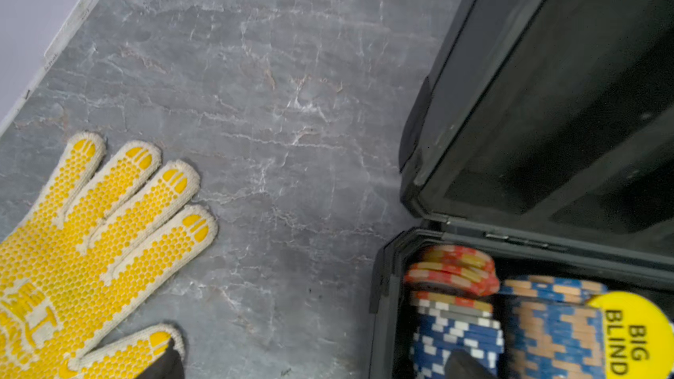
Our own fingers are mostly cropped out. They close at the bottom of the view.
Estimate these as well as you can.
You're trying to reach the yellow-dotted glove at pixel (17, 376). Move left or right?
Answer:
Confirmed: left.
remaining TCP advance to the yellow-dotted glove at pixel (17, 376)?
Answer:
I'd say 4 centimeters.
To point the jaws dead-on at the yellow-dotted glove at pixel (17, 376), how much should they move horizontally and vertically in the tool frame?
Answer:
Go 18 centimeters left and 7 centimeters down.
